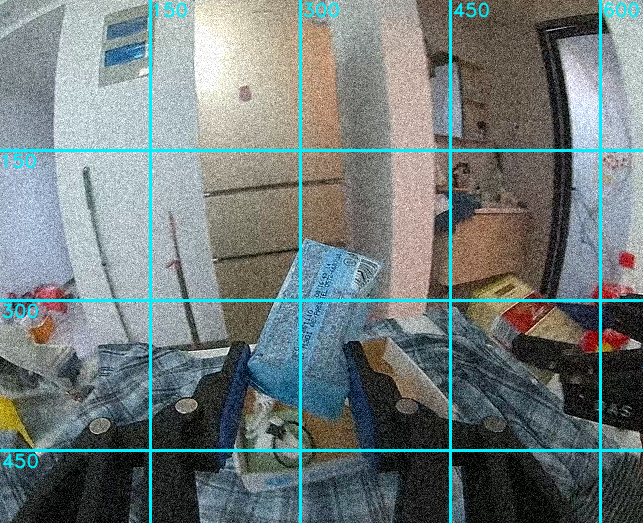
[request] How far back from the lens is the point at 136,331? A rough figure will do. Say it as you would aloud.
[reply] five feet
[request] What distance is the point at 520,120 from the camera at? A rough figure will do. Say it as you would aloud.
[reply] five feet
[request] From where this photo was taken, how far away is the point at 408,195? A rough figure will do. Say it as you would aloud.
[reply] four feet
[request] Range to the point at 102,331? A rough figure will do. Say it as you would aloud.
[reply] five feet
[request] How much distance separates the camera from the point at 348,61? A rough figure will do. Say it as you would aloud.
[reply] five feet
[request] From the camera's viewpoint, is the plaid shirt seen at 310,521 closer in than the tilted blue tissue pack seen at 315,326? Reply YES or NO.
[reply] NO
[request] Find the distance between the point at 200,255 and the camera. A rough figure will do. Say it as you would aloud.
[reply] five feet
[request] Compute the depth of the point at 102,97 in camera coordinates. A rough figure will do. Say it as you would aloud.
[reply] four feet
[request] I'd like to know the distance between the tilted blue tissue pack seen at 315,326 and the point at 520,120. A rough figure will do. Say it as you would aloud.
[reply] eight feet
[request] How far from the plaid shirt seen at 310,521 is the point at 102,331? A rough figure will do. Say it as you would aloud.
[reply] six feet
